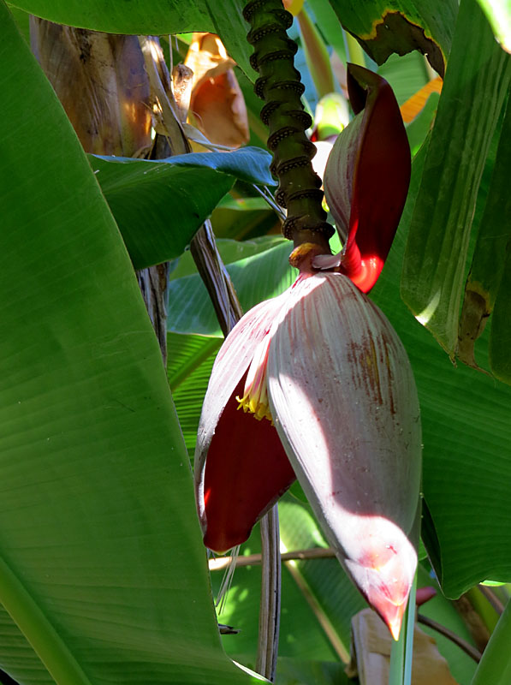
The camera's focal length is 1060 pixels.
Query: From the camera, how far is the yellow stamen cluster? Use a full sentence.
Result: The z-distance from the camera to the yellow stamen cluster is 69.8 cm.
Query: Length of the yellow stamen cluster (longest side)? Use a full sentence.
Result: The real-world length of the yellow stamen cluster comes to approximately 5.5 cm.
